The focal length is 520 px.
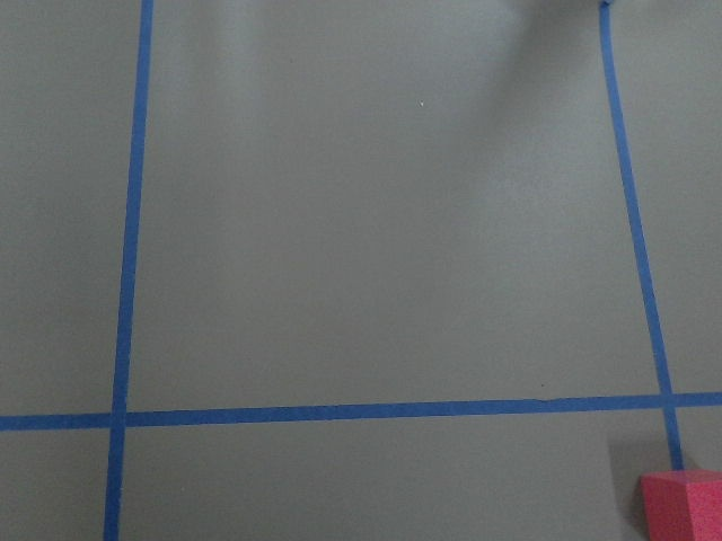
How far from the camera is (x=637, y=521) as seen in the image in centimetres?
37.7

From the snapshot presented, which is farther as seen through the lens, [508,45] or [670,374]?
[508,45]

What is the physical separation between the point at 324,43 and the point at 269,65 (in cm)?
5.1

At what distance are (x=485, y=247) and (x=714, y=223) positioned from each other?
0.650ft

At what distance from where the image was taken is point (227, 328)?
15.07 inches

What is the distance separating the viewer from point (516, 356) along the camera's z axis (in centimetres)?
39.6

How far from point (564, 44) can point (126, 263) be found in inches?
16.10

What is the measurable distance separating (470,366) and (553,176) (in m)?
0.173

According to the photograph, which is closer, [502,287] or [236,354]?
[236,354]

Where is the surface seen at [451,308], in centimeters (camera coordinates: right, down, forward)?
(6.9, 2.7, 40.0)

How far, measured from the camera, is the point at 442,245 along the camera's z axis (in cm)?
41.1

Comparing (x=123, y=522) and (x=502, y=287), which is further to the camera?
(x=502, y=287)

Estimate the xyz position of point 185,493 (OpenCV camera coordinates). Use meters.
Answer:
(-0.120, 0.150, 0.357)

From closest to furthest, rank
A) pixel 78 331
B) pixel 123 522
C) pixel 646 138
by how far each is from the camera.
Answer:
pixel 123 522
pixel 78 331
pixel 646 138

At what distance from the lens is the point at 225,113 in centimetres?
42.0

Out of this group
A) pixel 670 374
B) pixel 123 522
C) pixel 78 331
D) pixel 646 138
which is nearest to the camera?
pixel 123 522

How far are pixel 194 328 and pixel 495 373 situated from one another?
225 millimetres

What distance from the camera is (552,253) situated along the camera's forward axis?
0.416 meters

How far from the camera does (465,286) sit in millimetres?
405

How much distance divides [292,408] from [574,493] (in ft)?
0.697

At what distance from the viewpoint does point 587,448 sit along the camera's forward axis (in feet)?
1.264

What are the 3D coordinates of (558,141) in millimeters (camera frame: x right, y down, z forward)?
(166, -110, 439)

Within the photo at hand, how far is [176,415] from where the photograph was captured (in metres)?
0.367
